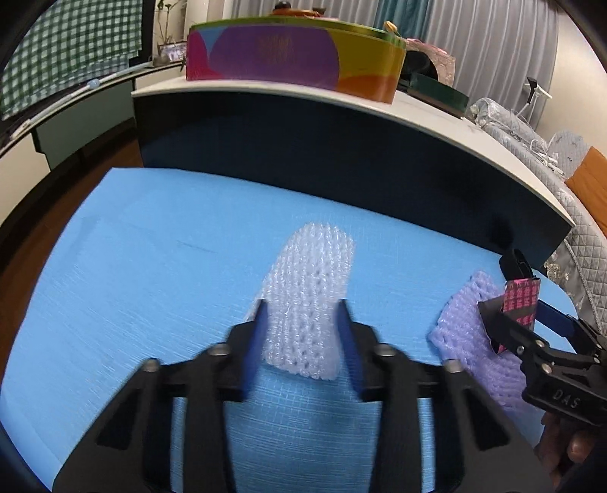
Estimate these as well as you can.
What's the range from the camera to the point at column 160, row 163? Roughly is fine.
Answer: Roughly 0.24m.
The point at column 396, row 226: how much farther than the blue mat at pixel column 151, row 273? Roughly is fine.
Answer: Roughly 0.07m.
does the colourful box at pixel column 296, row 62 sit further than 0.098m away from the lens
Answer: Yes.
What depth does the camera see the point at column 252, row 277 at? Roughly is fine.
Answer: Roughly 0.16m.
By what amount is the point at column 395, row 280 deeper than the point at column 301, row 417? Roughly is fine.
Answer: Roughly 0.07m.
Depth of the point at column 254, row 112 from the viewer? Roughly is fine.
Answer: Roughly 0.18m.
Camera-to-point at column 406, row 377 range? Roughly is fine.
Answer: Roughly 0.06m.
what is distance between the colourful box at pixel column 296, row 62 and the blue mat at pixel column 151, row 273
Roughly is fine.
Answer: Roughly 0.22m.
